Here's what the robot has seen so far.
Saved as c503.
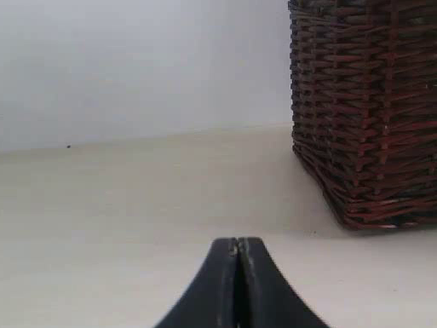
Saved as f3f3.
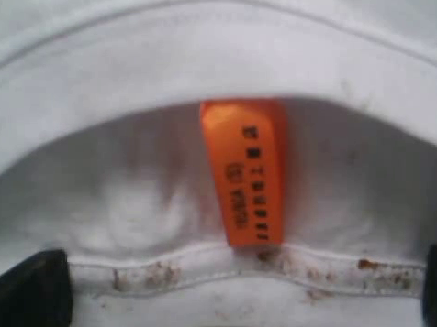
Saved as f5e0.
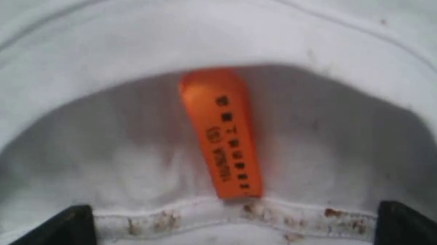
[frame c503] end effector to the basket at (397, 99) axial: 254 millimeters
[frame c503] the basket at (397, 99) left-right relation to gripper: right
